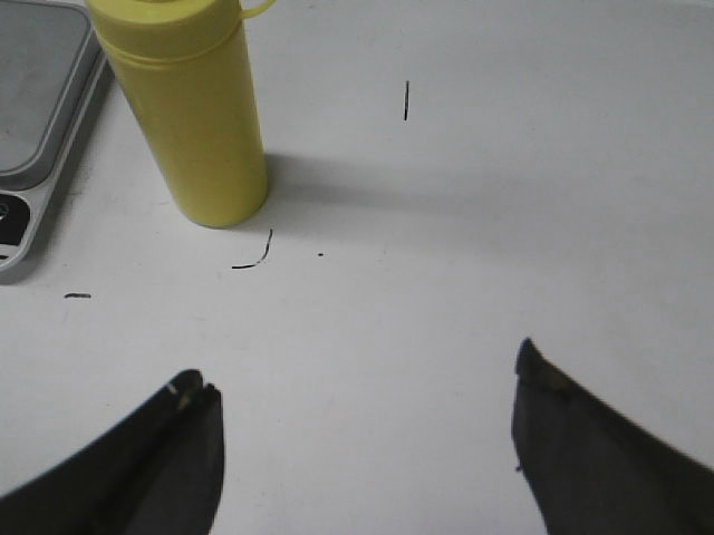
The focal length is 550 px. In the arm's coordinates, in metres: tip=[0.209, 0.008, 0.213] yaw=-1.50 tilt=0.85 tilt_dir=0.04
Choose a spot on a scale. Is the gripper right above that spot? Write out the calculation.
Scale: at (52, 61)
Where the gripper would land: (354, 494)
Gap right in the picture ~ -0.196 m
Gap up in the picture ~ 0.260 m
Picture right, in the arm's axes = (cos(yaw), sin(yaw)) = (cos(-1.50), sin(-1.50)) = (0.071, -0.997)
Picture up, in the arm's axes = (-sin(yaw), cos(yaw)) = (0.997, 0.071)
Move = gap right * picture right + gap up * picture up = -0.196 * (0.071, -0.997) + 0.260 * (0.997, 0.071) = (0.245, 0.214) m
Target = tip + move = (0.209, 0.008) + (0.245, 0.214) = (0.454, 0.222) m
Length of the move = sqrt(0.245**2 + 0.214**2) = 0.325 m
Lined up (within 0.02 m)? 0.325 >= 0.02, so no
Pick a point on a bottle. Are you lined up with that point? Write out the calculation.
Bottle: at (176, 52)
Where the gripper would land: (354, 494)
Gap right in the picture ~ -0.074 m
Gap up in the picture ~ 0.156 m
Picture right, in the arm's axes = (cos(yaw), sin(yaw)) = (cos(-1.50), sin(-1.50)) = (0.071, -0.997)
Picture up, in the arm's axes = (-sin(yaw), cos(yaw)) = (0.997, 0.071)
Move = gap right * picture right + gap up * picture up = -0.074 * (0.071, -0.997) + 0.156 * (0.997, 0.071) = (0.150, 0.085) m
Target = tip + move = (0.209, 0.008) + (0.150, 0.085) = (0.359, 0.093) m
Length of the move = sqrt(0.150**2 + 0.085**2) = 0.172 m
Lined up (within 0.02 m)? 0.172 >= 0.02, so no
